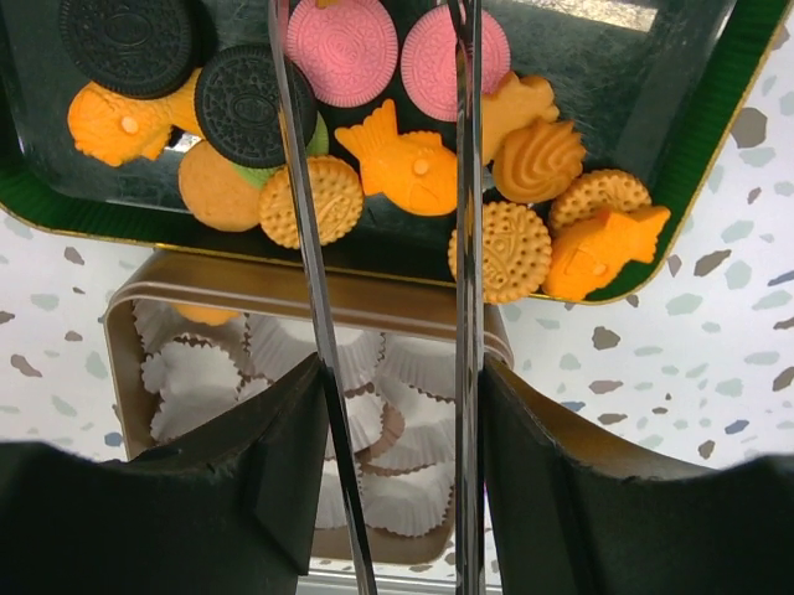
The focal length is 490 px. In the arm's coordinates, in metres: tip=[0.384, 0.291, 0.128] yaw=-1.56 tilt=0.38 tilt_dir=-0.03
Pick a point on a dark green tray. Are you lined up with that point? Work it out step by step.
Dark green tray: at (651, 93)
Going straight down, the gripper lands at: (401, 236)
Gap right in the image ≈ 0.111 m
Gap up in the image ≈ 0.067 m
Image right, in the arm's axes = (cos(yaw), sin(yaw)) = (cos(-1.56), sin(-1.56)) = (0.011, -1.000)
Image up, in the arm's axes = (-sin(yaw), cos(yaw)) = (1.000, 0.011)
Move = gap right · image right + gap up · image up = 0.111 · (0.011, -1.000) + 0.067 · (1.000, 0.011) = (0.068, -0.110) m
Target = tip + move = (0.384, 0.291) + (0.068, -0.110) = (0.452, 0.181) m
Length of the move = √(0.068² + (-0.110)²) = 0.129 m
Lined up (within 0.02 m)? 0.129 ≥ 0.02, so no
